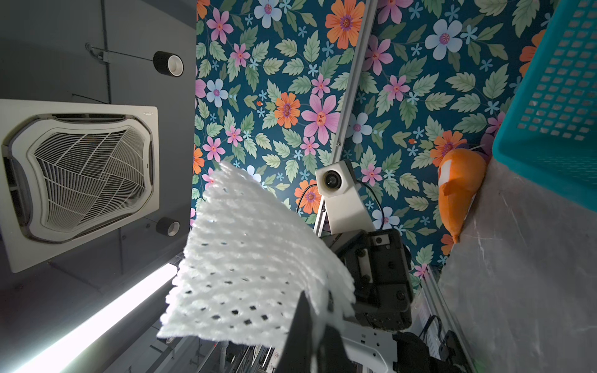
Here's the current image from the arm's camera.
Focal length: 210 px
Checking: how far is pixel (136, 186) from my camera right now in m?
1.643 metres

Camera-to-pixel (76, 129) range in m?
1.201 metres

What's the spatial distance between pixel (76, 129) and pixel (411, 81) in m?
1.739 metres

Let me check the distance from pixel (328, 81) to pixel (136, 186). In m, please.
1.766 metres

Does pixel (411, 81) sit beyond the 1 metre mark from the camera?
no

